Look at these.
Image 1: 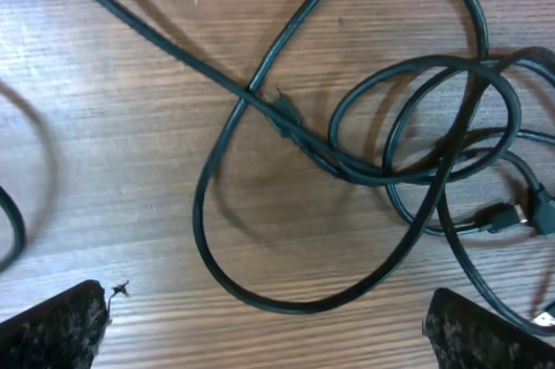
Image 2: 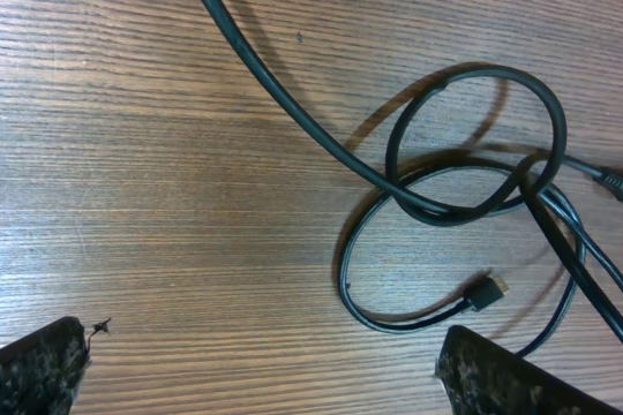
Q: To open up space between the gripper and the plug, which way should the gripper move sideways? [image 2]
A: left
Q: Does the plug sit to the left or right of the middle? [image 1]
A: right
